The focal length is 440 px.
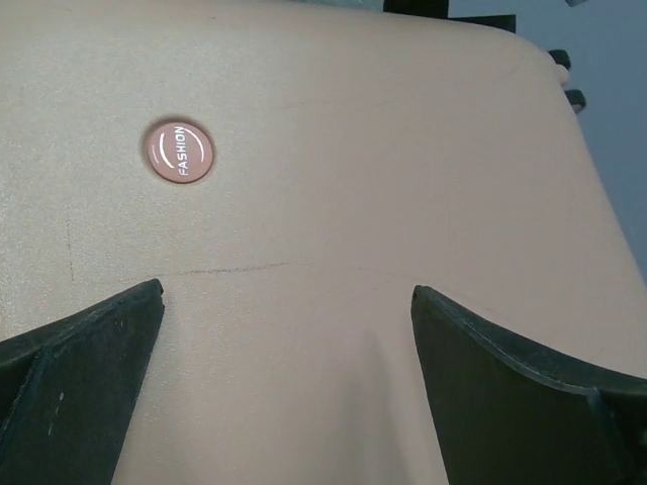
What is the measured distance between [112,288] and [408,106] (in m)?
0.162

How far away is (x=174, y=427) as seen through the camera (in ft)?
0.469

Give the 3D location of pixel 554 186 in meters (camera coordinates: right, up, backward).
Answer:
(0.126, 0.031, -0.246)

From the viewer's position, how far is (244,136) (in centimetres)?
18.7

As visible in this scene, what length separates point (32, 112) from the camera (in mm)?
154

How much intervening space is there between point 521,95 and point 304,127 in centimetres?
13.7

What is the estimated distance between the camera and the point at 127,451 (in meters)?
0.135

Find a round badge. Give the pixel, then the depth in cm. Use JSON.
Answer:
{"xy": [179, 151], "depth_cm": 17.1}

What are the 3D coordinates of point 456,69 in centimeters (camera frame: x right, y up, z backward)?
(7.2, 9.4, -24.2)

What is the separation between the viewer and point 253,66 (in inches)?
7.77

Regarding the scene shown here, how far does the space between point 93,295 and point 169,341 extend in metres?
0.030

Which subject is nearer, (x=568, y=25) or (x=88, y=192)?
(x=88, y=192)

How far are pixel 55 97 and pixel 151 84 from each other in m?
0.036

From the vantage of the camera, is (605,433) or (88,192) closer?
(605,433)

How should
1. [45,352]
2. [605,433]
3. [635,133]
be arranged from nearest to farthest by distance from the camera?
[605,433] → [45,352] → [635,133]

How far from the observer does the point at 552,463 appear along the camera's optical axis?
69 millimetres

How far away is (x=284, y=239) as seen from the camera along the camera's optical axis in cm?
17.9

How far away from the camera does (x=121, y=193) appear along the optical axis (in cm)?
15.8
